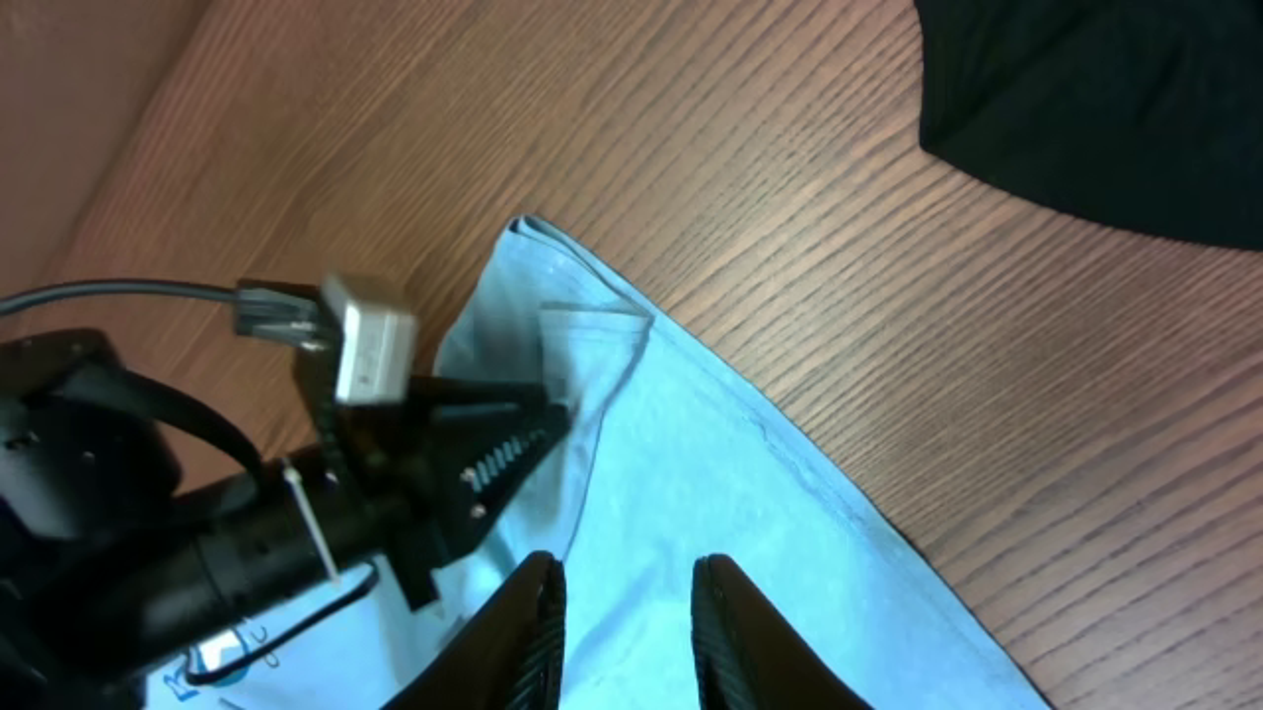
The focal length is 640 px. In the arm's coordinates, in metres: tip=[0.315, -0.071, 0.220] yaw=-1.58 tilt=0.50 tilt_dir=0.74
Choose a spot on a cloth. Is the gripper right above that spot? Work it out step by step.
Cloth: at (685, 476)
Spot straight below the gripper: (794, 394)
Gap right in the picture ≈ -0.054 m
Gap up in the picture ≈ -0.044 m
Picture right, in the arm's axes = (cos(yaw), sin(yaw)) = (cos(-1.58), sin(-1.58)) = (-0.009, -1.000)
Picture up, in the arm's axes = (-sin(yaw), cos(yaw)) = (1.000, -0.009)
Move = gap right · picture right + gap up · picture up = -0.054 · (-0.009, -1.000) + (-0.044) · (1.000, -0.009) = (-0.044, 0.054) m
Target = tip + move = (0.315, -0.071) + (-0.044, 0.054) = (0.271, -0.017) m
Distance to move = √((-0.044)² + 0.054²) = 0.070 m
Lined up (within 0.02 m)? 0.070 ≥ 0.02, so no
